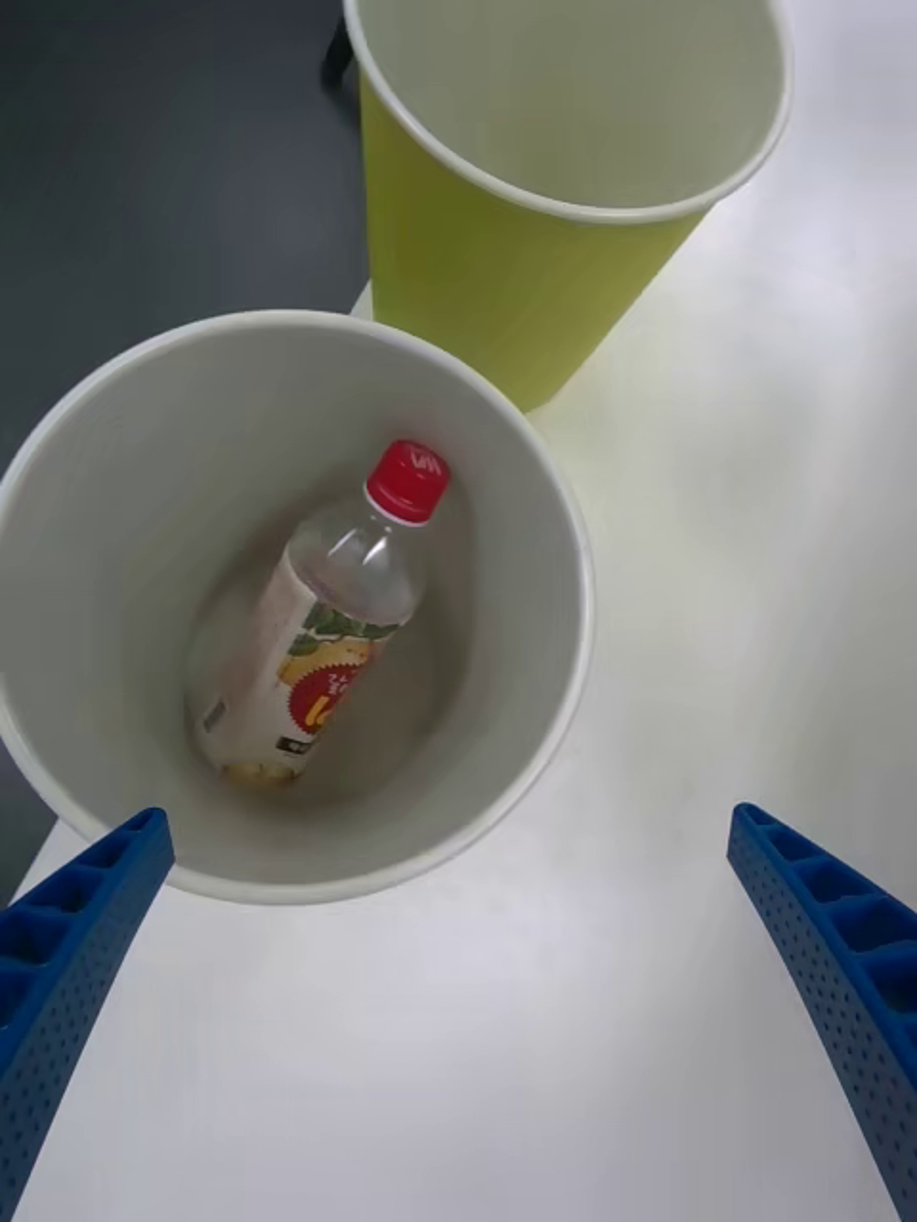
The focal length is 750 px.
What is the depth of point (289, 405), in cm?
32.2
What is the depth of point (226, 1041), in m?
0.420
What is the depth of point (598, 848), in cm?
48.2
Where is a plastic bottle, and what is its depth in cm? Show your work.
Location: (344, 583)
Edge pixels: (269, 582), (384, 643)
Apparent size = sqrt((384 - 269)^2 + (643 - 582)^2) = 130 px
Real size: about 6.1 cm
Depth = focal length * real size / apparent size = 750 * 6.1 / 130 = 35.2 cm
